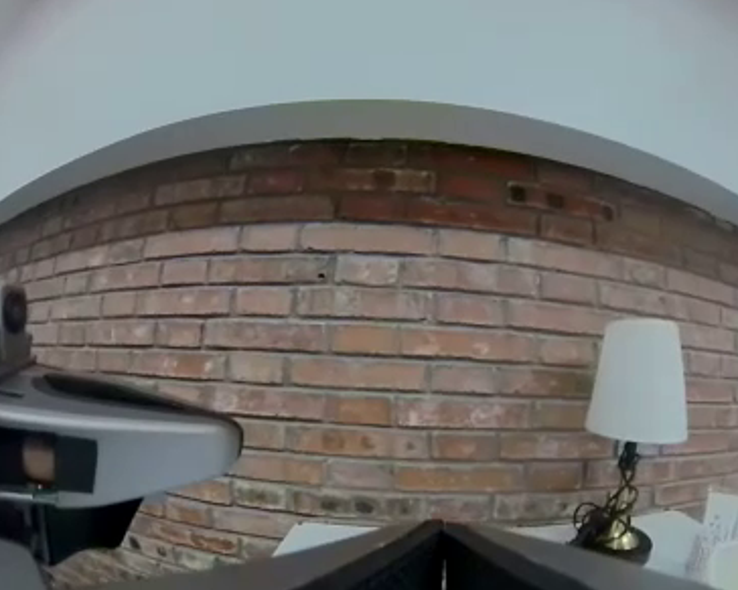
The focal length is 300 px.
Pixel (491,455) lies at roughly 0.431 m from the camera.
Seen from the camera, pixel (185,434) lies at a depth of 0.109 m.
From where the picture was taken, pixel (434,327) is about 0.496 m away.
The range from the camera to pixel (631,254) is 0.469 m.
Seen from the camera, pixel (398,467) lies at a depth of 0.454 m.
